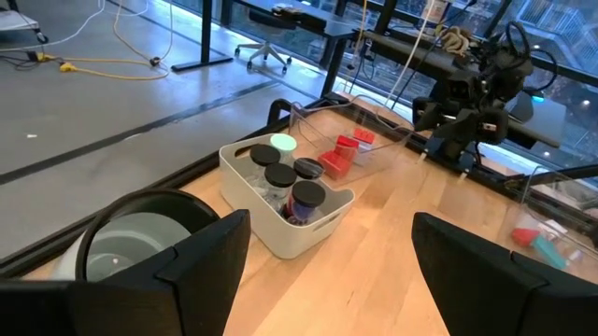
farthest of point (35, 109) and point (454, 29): point (35, 109)
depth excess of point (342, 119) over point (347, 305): 1.5 ft
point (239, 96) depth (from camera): 8.6 ft
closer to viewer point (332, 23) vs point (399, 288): point (399, 288)
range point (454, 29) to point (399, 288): 4.0 ft
